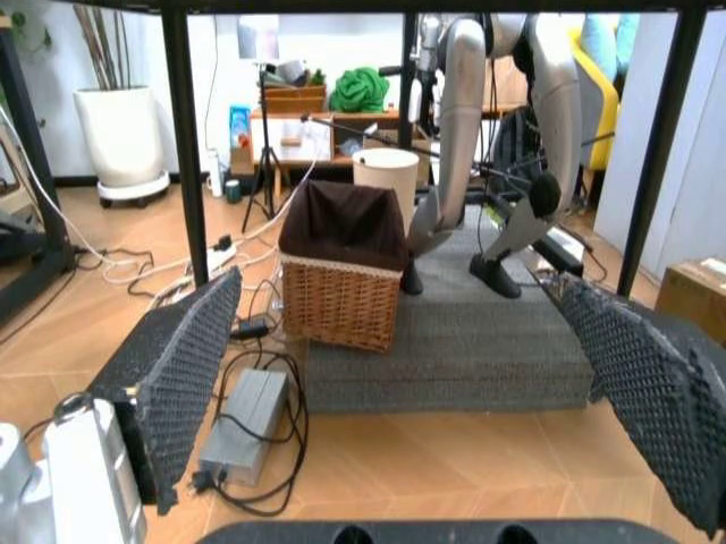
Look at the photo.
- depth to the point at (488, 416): 0.97 m
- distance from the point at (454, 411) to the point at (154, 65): 2.39 m
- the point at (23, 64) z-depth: 2.25 m
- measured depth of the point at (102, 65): 2.04 m
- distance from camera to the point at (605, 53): 2.08 m
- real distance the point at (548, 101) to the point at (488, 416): 0.63 m
